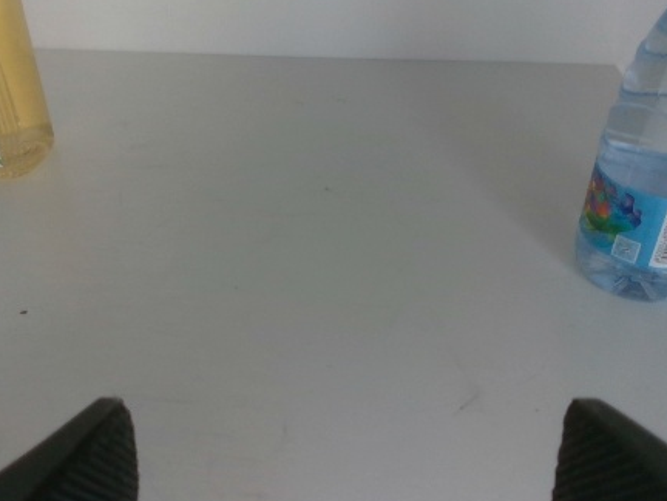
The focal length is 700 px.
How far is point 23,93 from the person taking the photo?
0.43 metres

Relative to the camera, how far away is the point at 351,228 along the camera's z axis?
1.311 feet

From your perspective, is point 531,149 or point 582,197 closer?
point 582,197

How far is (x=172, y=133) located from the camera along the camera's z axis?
49.3 cm

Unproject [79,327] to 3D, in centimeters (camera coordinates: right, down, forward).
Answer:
(-12.0, 3.6, 32.7)

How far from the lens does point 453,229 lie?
1.310 ft

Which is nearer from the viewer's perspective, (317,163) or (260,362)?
(260,362)

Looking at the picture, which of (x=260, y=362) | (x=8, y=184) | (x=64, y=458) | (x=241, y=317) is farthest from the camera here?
(x=8, y=184)

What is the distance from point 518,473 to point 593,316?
4.19 inches

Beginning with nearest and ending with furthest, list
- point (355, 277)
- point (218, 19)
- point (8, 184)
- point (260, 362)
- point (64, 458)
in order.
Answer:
point (64, 458)
point (260, 362)
point (355, 277)
point (8, 184)
point (218, 19)

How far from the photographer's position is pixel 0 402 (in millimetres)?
289

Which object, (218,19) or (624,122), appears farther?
(218,19)

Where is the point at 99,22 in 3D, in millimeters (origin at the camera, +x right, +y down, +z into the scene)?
(-203, -198, 606)

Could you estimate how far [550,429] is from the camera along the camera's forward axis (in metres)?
0.28

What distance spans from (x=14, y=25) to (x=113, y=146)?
0.10m

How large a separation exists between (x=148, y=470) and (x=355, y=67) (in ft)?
1.39

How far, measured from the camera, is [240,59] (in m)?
0.61

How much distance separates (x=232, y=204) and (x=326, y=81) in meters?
0.20

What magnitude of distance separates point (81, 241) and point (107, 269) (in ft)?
0.10

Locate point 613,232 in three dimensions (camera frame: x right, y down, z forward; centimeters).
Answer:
(12.9, -0.8, 32.7)

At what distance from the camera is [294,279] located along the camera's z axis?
1.181 feet

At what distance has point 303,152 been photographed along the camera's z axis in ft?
1.55

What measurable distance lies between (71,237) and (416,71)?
13.14 inches
